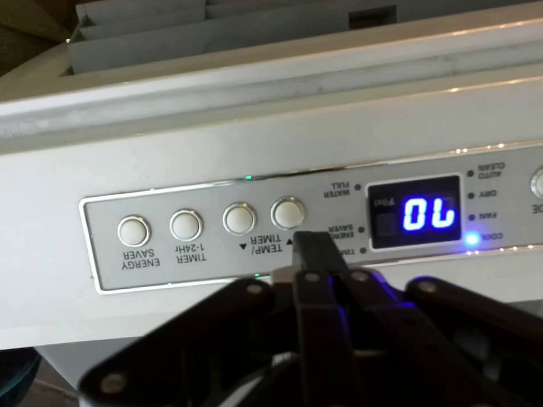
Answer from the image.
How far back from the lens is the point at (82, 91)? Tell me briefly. Roughly 19.1 cm.
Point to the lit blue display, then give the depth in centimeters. (414, 211), 19.4 cm
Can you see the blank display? No.
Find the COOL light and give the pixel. (472, 238)
